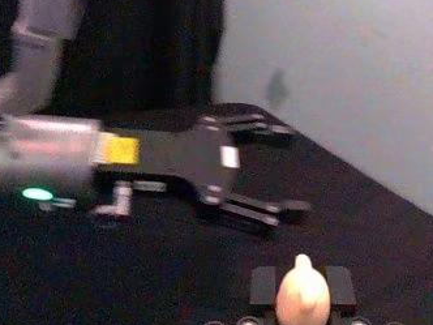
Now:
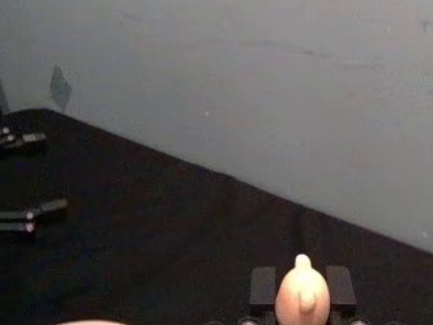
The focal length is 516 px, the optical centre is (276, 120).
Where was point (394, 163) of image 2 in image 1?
out of view
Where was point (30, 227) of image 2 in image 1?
[272, 221]
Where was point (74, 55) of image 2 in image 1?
[302, 60]
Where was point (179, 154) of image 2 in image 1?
[389, 184]
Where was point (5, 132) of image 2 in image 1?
[257, 118]
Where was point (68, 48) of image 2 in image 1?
[297, 53]
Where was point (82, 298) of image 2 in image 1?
hidden
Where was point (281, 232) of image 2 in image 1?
out of view
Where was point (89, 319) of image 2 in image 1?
out of view
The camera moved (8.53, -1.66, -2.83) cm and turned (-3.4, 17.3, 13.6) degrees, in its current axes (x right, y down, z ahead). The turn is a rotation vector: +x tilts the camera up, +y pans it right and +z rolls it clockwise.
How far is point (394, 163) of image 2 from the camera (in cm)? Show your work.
Match in image 1: out of view, so can't triangulate
Estimated depth ≈ 49.3 cm
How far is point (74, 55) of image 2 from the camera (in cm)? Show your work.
Match in image 1: (302, 60)
Lens distortion: small
Corrected for the turn = (302, 60) rotated by (3.4, -17.3, -13.6) degrees = (125, 41)
Parallax in x = 125 − 74 = 51 px
Pixels from centre = 125 − 276 = -151 px
Depth = (focal length × move right − pixels from centre × move ahead) ÷ parallax = (516 × 8.53 − (-151) × (-2.83)) ÷ 51 = (4401.48 − 427.33) ÷ 51 = 3974.15 ÷ 51 = 77.9 cm
